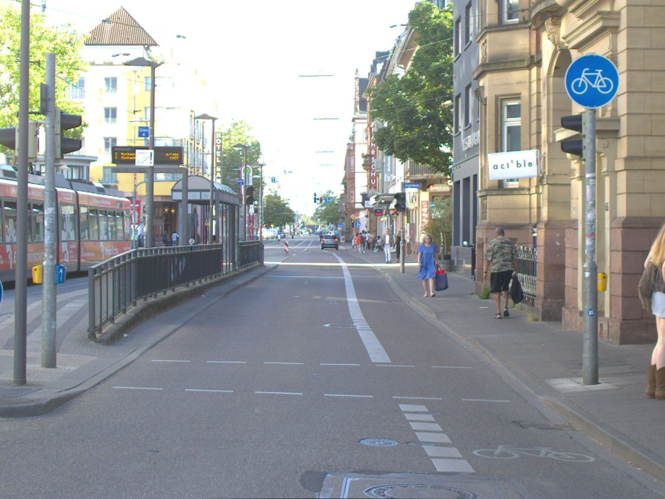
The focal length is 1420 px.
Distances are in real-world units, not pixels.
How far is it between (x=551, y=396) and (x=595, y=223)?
25.5 feet

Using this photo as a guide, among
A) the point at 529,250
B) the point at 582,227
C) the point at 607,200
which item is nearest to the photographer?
the point at 607,200

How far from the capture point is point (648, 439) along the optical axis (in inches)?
427

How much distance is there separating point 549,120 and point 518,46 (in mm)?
2196

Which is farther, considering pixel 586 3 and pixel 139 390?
pixel 586 3

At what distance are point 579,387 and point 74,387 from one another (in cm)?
592

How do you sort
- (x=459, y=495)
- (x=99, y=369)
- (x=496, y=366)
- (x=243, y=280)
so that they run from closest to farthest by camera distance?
1. (x=459, y=495)
2. (x=99, y=369)
3. (x=496, y=366)
4. (x=243, y=280)

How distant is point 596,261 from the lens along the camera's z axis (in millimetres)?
22522

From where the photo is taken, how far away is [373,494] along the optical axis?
8.17 metres

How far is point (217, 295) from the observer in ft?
115

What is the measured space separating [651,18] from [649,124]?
4.81 feet

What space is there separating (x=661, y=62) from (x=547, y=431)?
362 inches

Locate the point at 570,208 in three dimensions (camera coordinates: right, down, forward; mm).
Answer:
(4395, -751, 26422)

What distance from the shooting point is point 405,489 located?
27.8 ft

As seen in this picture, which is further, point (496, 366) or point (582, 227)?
point (582, 227)

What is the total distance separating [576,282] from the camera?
78.5 ft

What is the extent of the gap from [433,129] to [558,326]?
36.1 meters

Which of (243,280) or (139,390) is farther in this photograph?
(243,280)

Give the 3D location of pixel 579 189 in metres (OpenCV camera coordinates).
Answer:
(4.56, -1.10, 26.38)

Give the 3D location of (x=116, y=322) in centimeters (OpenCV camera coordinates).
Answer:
(-309, 104, 2038)

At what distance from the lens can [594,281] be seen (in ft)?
73.9

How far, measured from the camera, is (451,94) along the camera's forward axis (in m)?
62.2

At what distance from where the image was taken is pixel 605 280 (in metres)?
22.4
